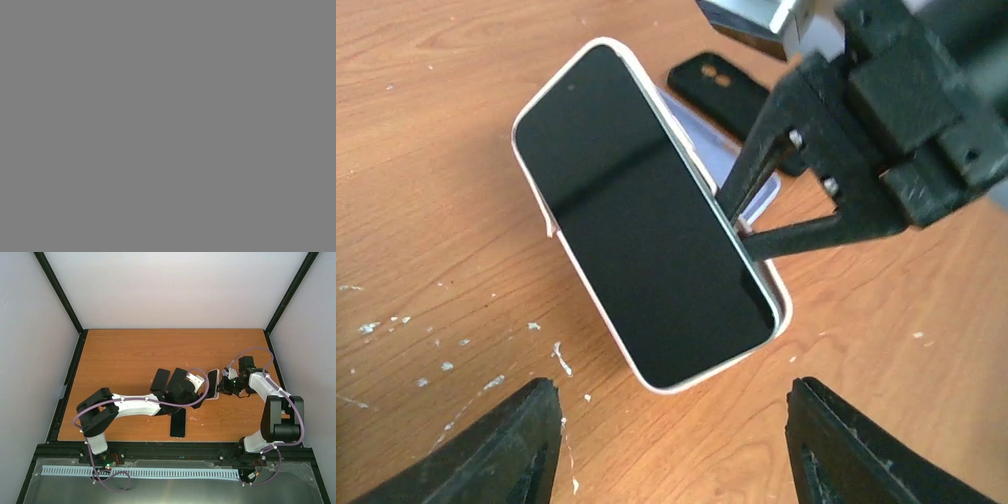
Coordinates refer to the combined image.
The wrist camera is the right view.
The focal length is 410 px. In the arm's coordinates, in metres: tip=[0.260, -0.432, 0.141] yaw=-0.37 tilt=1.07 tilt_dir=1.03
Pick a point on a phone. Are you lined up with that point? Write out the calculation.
Phone: pixel (641, 210)
Where the gripper would land if lowered straight down: (597, 473)
Error right in the picture ≈ -0.003 m
Error up in the picture ≈ 0.089 m
Picture right, in the arm's axes = (cos(yaw), sin(yaw)) = (cos(-0.37), sin(-0.37)) = (0.932, -0.362)
Picture up, in the arm's axes = (-sin(yaw), cos(yaw)) = (0.362, 0.932)
Move = error right × picture right + error up × picture up = -0.003 × (0.932, -0.362) + 0.089 × (0.362, 0.932) = (0.029, 0.084) m
Target = tip + move = (0.260, -0.432) + (0.029, 0.084) = (0.289, -0.348) m
Distance to move = √(0.029² + 0.084²) = 0.089 m
Lined up (within 0.02 m)? 0.089 ≥ 0.02, so no
